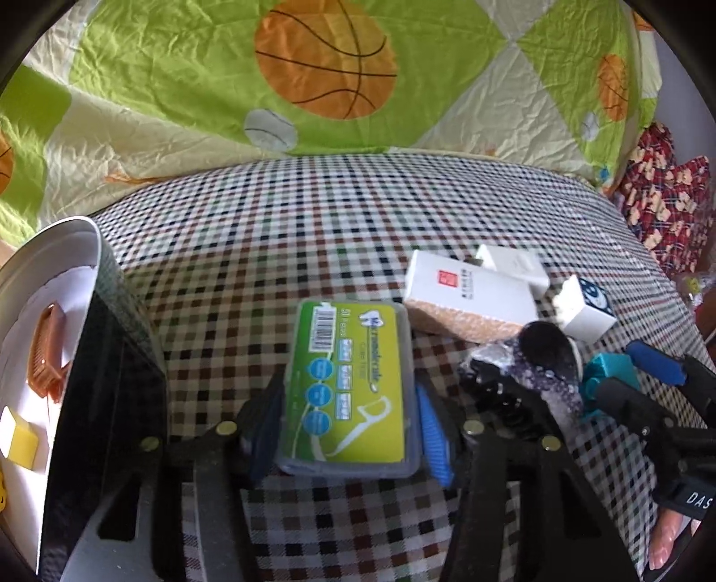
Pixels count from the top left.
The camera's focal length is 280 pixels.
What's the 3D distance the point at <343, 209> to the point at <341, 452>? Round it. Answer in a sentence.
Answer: It's about 8 in.
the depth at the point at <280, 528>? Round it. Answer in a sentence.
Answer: The camera is 3 in from the point at <280, 528>.
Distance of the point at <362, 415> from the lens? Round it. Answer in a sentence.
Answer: It's about 4 in away.
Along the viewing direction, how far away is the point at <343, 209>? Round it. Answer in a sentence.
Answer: The depth is 9 in.
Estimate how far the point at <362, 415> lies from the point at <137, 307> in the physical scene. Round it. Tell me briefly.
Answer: ~5 in
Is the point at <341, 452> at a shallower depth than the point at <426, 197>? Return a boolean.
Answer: True
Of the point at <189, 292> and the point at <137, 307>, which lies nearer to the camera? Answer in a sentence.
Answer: The point at <137, 307> is in front.
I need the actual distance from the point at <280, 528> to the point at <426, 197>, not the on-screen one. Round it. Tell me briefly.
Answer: Best guess: 11 in.
